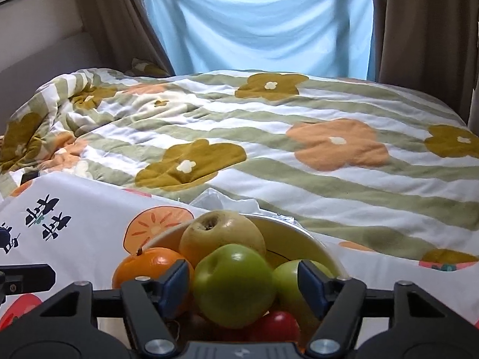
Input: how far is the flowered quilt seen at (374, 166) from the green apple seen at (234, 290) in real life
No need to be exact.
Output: about 615 millimeters
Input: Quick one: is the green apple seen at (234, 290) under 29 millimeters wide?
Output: no
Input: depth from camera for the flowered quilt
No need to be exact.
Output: about 640 millimeters
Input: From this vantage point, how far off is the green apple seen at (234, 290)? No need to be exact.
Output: about 141 millimeters
